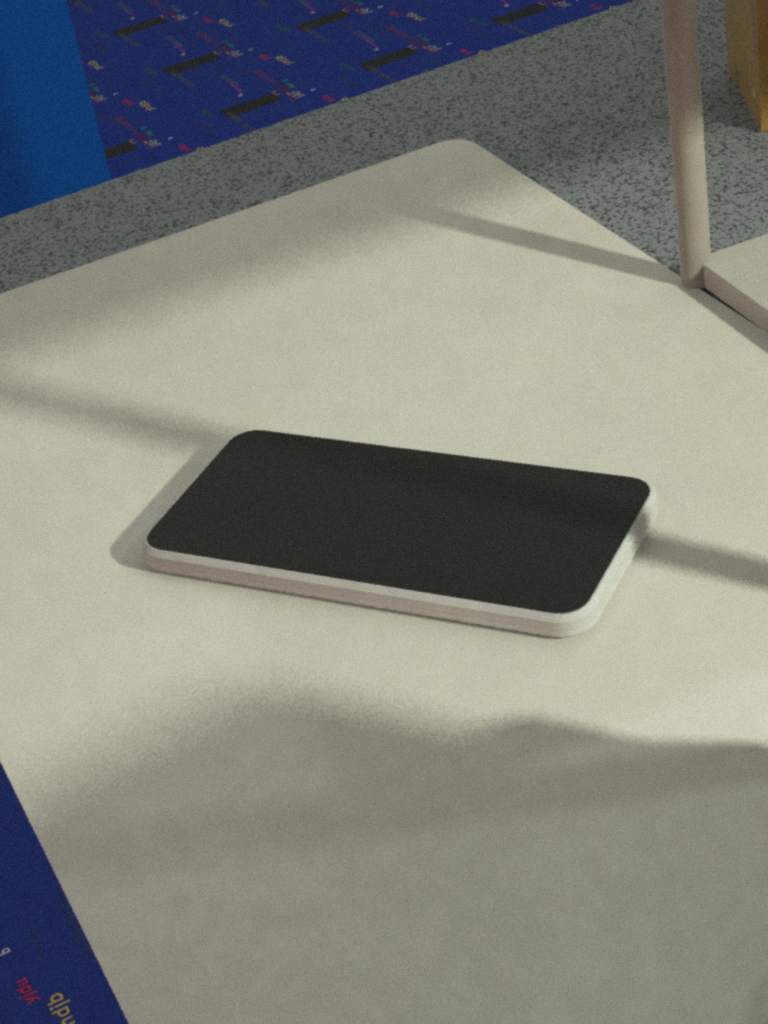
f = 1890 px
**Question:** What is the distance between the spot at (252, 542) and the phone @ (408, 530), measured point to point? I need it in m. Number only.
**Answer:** 0.047

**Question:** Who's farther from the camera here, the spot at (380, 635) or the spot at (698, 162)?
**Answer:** spot at (698, 162)

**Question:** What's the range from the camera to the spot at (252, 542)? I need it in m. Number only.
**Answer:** 0.567

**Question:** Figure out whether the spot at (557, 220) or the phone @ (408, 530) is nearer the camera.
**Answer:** phone @ (408, 530)

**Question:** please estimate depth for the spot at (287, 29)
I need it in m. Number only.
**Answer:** 2.836

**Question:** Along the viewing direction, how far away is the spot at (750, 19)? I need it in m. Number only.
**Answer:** 0.756

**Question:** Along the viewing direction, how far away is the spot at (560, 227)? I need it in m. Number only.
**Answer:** 0.724

